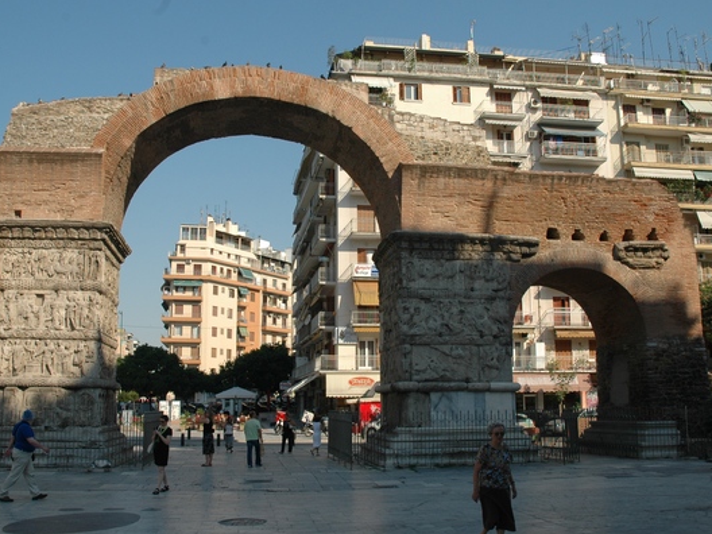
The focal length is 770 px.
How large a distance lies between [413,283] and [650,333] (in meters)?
5.86

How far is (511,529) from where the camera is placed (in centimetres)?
732

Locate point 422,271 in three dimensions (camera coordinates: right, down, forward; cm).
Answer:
(141, 10, 1642)

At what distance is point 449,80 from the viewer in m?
41.5

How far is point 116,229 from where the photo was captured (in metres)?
16.3

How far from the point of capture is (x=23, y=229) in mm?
15321

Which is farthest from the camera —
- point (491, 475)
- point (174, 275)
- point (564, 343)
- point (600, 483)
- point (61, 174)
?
point (174, 275)

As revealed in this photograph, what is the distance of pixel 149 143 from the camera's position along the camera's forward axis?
1703 centimetres

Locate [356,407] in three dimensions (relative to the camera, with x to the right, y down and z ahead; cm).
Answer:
(3, 670, 3684)

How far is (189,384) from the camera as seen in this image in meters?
60.4

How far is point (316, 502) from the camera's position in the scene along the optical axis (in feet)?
36.7

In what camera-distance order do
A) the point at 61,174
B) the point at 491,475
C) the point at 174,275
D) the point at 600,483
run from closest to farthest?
the point at 491,475 < the point at 600,483 < the point at 61,174 < the point at 174,275

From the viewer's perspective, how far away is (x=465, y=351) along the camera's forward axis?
16300mm

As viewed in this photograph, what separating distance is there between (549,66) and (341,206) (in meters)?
16.2

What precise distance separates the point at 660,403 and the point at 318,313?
26.2 m

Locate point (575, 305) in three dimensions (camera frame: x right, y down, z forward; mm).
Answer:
(11049, 1937, 39433)

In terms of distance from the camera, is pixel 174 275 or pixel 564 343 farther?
pixel 174 275

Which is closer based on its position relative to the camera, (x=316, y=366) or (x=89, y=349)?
(x=89, y=349)

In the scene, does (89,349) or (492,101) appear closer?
(89,349)

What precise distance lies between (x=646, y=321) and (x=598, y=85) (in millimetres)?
29378

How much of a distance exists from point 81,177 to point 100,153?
629 mm

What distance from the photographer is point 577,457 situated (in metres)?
17.0

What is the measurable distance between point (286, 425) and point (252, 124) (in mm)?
8656
